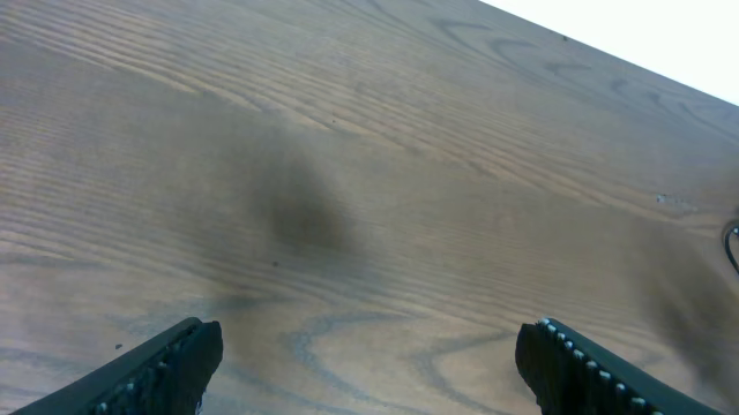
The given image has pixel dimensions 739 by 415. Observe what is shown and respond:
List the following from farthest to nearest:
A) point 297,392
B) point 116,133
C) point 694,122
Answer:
point 694,122 > point 116,133 > point 297,392

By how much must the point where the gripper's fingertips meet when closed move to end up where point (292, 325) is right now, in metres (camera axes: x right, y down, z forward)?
(-0.064, 0.062, 0.210)

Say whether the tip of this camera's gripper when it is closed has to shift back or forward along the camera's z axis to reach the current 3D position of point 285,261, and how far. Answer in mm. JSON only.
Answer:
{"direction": "forward", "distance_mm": 230}

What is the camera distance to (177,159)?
33.1 cm

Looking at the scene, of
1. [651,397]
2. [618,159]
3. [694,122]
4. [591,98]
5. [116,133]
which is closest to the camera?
[651,397]

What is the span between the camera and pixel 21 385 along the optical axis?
237 millimetres

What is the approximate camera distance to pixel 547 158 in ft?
1.622

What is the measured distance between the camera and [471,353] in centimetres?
34.5

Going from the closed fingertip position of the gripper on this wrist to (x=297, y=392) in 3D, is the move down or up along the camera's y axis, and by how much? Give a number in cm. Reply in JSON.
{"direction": "down", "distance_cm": 10.7}

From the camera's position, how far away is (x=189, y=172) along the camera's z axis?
330mm

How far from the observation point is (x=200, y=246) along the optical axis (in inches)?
12.10

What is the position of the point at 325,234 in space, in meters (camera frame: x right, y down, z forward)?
(-0.044, 0.024, 0.347)

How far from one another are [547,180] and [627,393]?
456mm

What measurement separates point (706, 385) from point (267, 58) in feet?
2.011

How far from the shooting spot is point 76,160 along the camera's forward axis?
30.3 centimetres

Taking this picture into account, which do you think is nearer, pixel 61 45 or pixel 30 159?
pixel 30 159

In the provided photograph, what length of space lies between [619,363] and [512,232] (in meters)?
0.369

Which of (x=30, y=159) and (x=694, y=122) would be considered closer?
(x=30, y=159)

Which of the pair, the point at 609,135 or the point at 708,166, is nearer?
the point at 609,135

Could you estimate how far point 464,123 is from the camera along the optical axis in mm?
471

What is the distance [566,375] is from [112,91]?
405mm

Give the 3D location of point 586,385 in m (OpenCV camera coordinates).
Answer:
(0.043, 0.035, 0.074)

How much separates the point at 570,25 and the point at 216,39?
0.574 m

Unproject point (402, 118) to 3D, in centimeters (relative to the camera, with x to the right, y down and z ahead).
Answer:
(3.5, -10.6, 44.0)

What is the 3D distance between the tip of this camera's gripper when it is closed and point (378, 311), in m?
0.245

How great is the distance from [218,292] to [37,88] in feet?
0.778

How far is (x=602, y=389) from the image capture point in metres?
0.069
